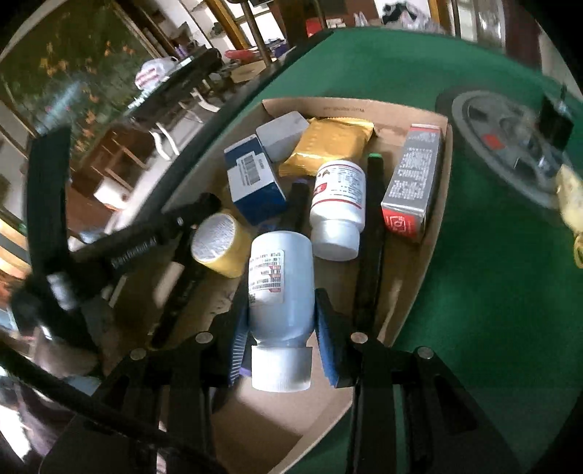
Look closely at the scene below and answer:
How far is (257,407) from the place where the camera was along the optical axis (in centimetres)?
11.2

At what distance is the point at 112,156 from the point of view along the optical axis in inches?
70.34

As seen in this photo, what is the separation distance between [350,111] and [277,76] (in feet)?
0.791

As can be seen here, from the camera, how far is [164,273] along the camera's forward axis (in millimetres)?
196

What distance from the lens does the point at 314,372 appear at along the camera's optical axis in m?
0.113

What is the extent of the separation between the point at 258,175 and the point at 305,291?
9.3cm

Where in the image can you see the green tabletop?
(492, 284)

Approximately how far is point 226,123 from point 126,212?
210.4 cm

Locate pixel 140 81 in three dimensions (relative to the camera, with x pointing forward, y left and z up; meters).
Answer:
(1.112, 1.034, 1.185)

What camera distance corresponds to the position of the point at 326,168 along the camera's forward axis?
0.456 feet

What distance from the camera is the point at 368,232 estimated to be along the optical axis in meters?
0.130

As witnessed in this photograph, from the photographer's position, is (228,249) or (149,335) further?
(149,335)

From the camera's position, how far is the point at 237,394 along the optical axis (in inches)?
4.74

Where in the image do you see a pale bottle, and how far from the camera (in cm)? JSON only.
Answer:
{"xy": [281, 277], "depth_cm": 10.4}

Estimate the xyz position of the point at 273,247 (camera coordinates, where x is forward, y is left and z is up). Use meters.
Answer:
(0.111, 0.003, -0.003)

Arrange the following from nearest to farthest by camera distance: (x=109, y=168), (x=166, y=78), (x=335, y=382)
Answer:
(x=335, y=382)
(x=166, y=78)
(x=109, y=168)

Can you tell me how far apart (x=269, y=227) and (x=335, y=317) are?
95mm

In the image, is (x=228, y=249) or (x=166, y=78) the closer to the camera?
(x=228, y=249)

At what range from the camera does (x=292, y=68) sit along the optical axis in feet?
1.053
